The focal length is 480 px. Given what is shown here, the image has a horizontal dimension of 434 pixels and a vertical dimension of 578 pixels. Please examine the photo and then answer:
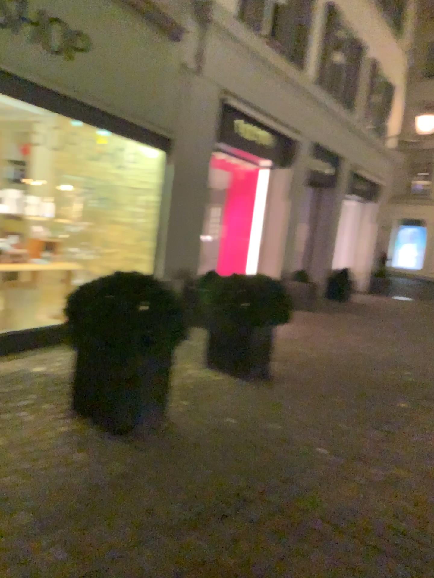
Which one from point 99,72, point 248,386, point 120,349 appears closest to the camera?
point 120,349

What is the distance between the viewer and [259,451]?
120 inches

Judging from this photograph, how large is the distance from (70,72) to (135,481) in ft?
11.4

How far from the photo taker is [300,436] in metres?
3.36

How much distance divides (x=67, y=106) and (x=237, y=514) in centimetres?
365

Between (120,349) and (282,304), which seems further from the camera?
(282,304)

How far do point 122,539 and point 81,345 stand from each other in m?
1.44

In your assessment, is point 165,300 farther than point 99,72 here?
No

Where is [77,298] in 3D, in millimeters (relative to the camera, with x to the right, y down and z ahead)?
(-932, 103, 3242)

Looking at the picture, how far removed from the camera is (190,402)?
369 cm

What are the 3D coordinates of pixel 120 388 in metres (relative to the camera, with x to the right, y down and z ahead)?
(-0.63, 0.69, 3.14)

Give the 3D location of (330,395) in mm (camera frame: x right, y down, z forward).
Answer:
(999, 988, 4254)

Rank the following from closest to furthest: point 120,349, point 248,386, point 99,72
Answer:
point 120,349
point 248,386
point 99,72

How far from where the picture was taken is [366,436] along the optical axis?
3518 mm

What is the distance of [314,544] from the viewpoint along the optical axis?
7.24 ft

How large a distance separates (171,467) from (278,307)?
2042 millimetres

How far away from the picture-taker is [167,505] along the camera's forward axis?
7.82 feet

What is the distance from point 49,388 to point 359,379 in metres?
2.92

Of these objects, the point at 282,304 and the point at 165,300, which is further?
the point at 282,304

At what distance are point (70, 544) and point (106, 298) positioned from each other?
145 centimetres

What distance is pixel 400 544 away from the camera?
226 cm

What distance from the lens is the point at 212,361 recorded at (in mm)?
4711

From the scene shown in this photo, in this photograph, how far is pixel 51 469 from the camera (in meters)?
2.55
